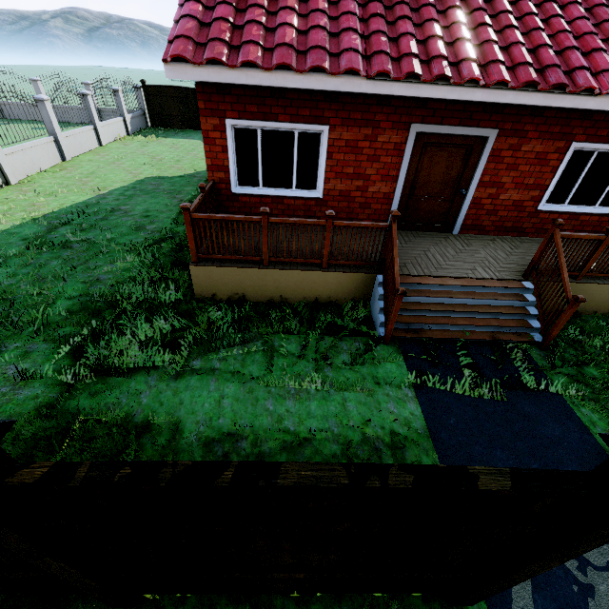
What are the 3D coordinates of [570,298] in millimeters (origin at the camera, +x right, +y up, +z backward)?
(4333, 101, -4961)

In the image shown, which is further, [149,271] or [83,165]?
[83,165]

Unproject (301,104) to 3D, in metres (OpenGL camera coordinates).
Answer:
(-0.06, 3.80, -5.77)

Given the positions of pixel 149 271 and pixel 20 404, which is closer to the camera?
pixel 20 404

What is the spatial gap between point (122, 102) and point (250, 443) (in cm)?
2093

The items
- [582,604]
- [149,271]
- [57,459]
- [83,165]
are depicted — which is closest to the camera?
[582,604]

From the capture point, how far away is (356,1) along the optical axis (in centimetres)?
568

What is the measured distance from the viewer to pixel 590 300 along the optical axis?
621 cm

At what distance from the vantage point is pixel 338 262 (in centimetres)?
567

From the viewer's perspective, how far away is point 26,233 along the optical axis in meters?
7.79

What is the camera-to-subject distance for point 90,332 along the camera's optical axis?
5.16m

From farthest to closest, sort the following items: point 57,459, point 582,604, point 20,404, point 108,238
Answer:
point 108,238
point 20,404
point 57,459
point 582,604

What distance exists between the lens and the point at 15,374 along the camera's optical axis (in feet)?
14.5

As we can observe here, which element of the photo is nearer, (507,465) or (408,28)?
(507,465)

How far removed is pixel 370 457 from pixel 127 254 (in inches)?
270

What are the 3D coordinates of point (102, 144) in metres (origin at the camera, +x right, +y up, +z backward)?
(-10.28, 8.15, -15.48)

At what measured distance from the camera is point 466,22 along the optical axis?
225 inches

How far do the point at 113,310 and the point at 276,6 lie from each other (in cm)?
624

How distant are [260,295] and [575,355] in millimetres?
5739

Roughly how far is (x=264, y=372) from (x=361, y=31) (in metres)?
6.13

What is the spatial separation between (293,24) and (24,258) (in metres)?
7.39

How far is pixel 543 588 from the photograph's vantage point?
293 cm

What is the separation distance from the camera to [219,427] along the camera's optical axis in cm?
397
